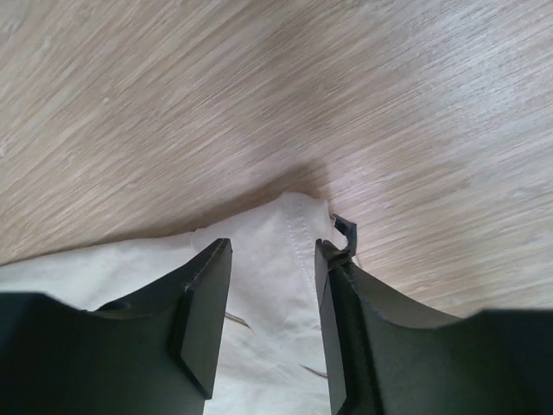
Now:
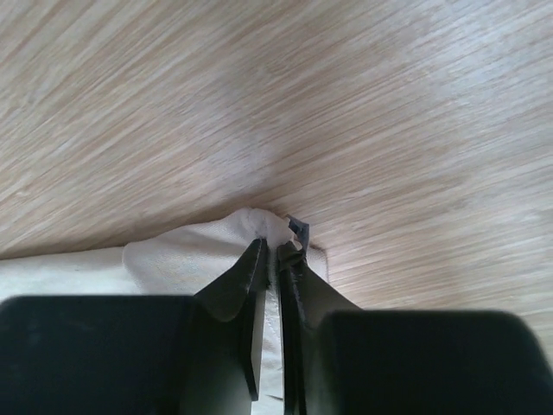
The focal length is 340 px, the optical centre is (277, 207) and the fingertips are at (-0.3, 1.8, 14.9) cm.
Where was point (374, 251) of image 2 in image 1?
[400, 227]
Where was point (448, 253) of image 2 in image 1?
[460, 228]
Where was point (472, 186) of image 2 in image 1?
[472, 169]
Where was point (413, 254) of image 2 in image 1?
[431, 229]
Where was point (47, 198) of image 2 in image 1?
[150, 188]
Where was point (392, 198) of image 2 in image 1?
[413, 181]
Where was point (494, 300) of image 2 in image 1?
[502, 271]
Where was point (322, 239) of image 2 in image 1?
[358, 219]
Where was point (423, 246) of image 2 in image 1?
[439, 222]
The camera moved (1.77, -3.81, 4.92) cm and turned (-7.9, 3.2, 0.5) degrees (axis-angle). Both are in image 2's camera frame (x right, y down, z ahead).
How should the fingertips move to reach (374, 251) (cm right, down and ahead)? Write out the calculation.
Same point in image 1: (400, 227)
Lens distortion: small
With the camera's turn undone = (400, 227) rotated by (7.9, -3.2, -0.5) degrees = (379, 179)
Disparity in y = 179 − 251 = -72 px
Pixels from centre = 179 − 207 = -28 px
Depth = (focal length × move down − pixels from centre × move ahead) / disparity = (340 × (-3.81) − (-28) × 4.92) / (-72) = (-1295.4 − (-137.76)) / (-72) = -1157.64 / (-72) = 16.1 cm
Right of the camera = (x − centre x) × depth / focal length = (374 − 277) × 16.1 / 340 = 4.6 cm
Down from the camera = (y − centre y) × depth / focal length = (251 − 207) × 16.1 / 340 = 2.1 cm
From the fingertips = (right, down, depth) − fingertips = (4.6, 2.1, 16.1) − (-0.3, 1.8, 14.9) = (4.9, 0.3, 1.2) cm
If I closed now, would that point be between the fingertips? maybe
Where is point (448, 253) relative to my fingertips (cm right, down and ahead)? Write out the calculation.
Same point in image 1: (460, 228)
Lens distortion: small
With the camera's turn undone = (460, 228) rotated by (7.9, -3.2, -0.5) degrees = (436, 180)
Disparity in y = 180 − 253 = -73 px
Pixels from centre = 180 − 207 = -27 px
Depth = (focal length × move down − pixels from centre × move ahead) / disparity = (340 × (-3.81) − (-27) × 4.92) / (-73) = (-1295.4 − (-132.84)) / (-73) = -1162.56 / (-73) = 15.9 cm
Right of the camera = (x − centre x) × depth / focal length = (448 − 277) × 15.9 / 340 = 8.0 cm
Down from the camera = (y − centre y) × depth / focal length = (253 − 207) × 15.9 / 340 = 2.2 cm
From the fingertips = (right, down, depth) − fingertips = (8.0, 2.2, 15.9) − (-0.3, 1.8, 14.9) = (8.3, 0.4, 1.0) cm
If I closed now, would that point be between the fingertips? no
